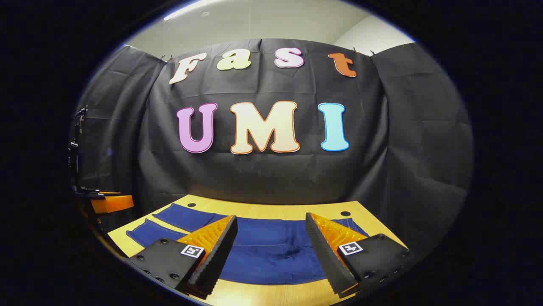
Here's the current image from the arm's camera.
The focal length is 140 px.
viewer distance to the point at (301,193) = 76.0 cm
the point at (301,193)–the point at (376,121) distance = 77.2 cm
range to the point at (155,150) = 70.9 cm
